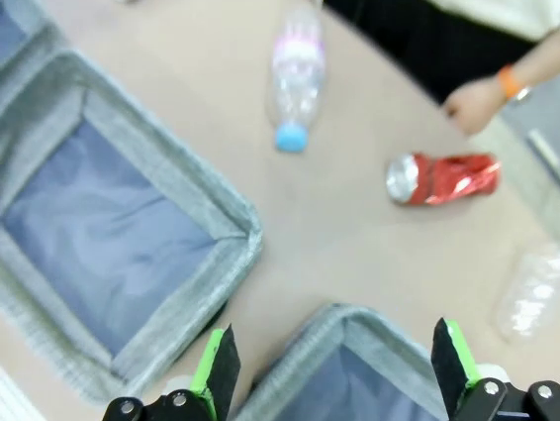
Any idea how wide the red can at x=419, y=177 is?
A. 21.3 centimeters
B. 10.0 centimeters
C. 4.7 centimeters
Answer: C
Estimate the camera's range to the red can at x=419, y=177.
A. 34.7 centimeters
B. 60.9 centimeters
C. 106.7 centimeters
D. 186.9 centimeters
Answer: A
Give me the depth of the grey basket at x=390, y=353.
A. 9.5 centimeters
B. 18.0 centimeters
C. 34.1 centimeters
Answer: C
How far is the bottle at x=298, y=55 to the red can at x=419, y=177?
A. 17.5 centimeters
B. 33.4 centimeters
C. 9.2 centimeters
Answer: A
